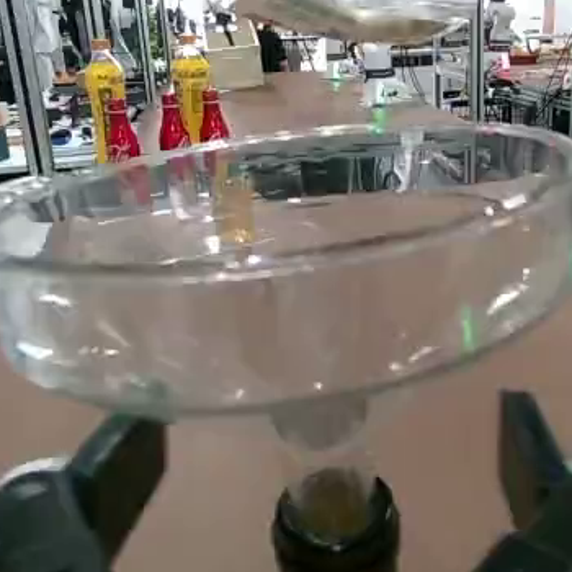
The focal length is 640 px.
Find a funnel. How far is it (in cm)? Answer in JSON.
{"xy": [286, 273], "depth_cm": 8.8}
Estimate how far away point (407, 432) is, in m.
0.62
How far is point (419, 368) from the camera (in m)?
0.10
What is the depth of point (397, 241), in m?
0.09
